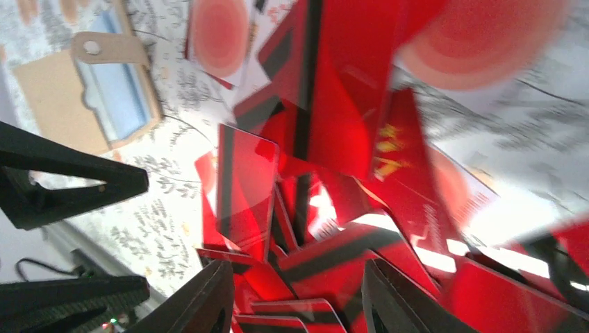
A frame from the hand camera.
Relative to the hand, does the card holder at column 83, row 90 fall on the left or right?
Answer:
left
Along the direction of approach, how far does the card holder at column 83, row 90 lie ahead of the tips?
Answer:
217 mm
